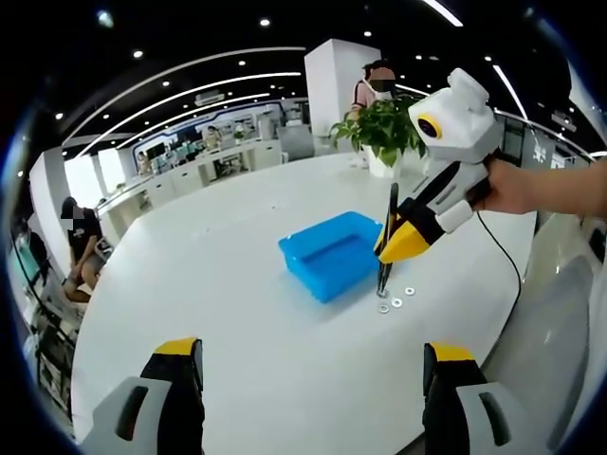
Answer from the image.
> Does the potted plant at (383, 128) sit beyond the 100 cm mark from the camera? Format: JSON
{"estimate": false}
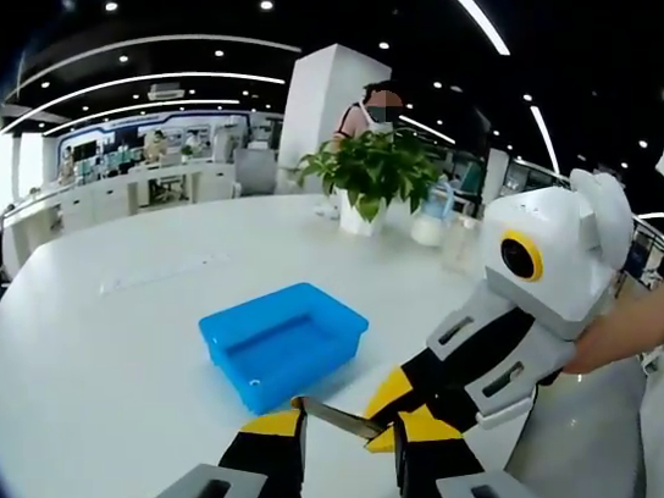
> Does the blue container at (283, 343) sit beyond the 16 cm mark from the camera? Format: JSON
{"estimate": true}
